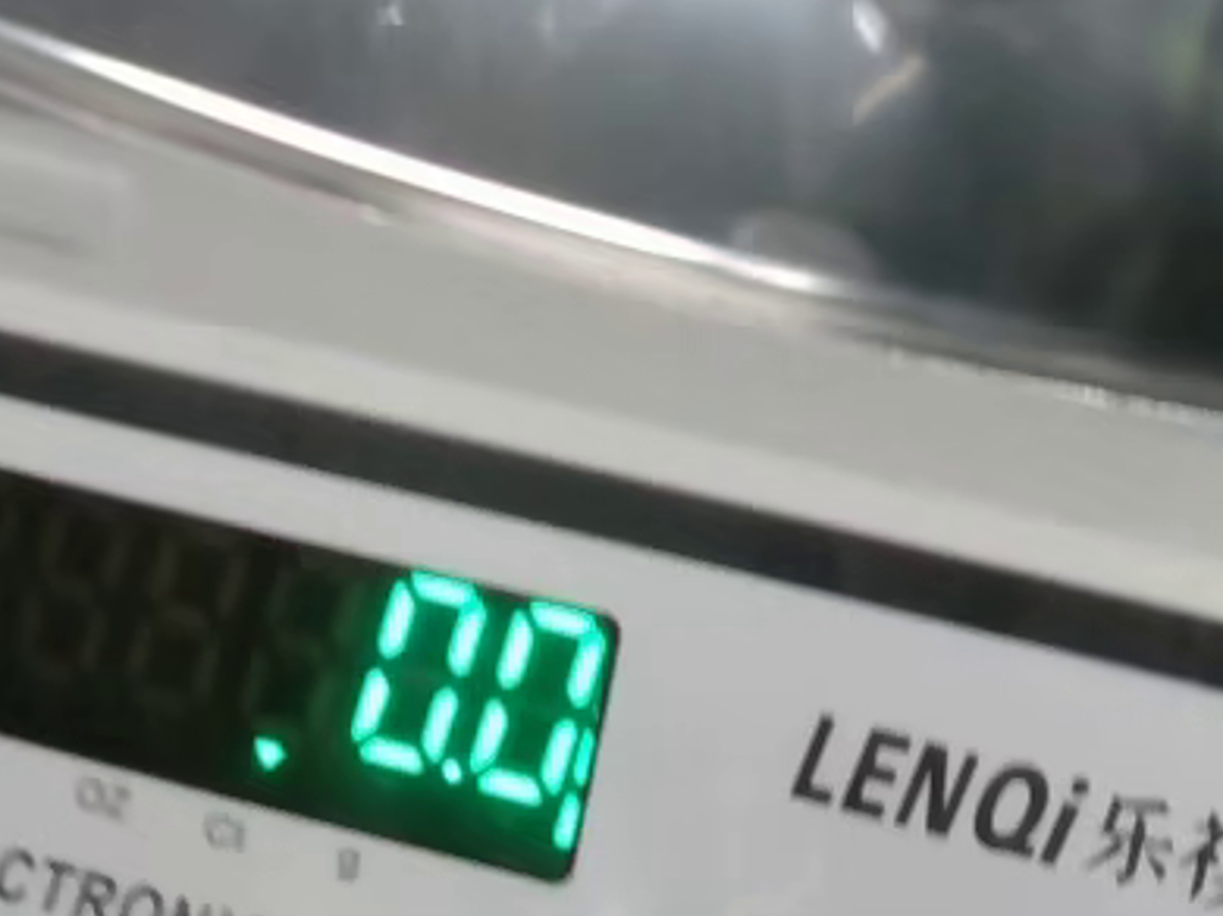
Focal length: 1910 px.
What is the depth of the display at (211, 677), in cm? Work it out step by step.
Physical size: about 2.4 cm
Edges: (187, 781), (246, 531)
Size in the image = sqrt((246 - 187)^2 + (781 - 531)^2) = 257 px
Distance from the camera = focal length * physical size / size in the image = 1910 * 2.4 / 257 = 17.8 cm
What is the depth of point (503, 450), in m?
0.174
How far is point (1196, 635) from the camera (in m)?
0.163
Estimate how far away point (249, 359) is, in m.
0.177
